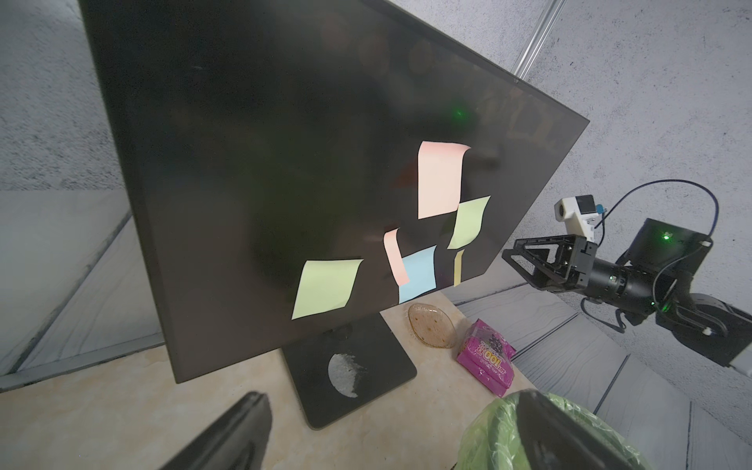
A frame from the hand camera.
the curled pink note at (440, 155) from fingertips, gripper axes (mm; count right and down and forward as positive):
[66, -37, 243]
the green sticky note at (327, 278) left or right of hand:
left
fingers to the green sticky note at (327, 278) forward along the gripper's pointing direction (mm):
201
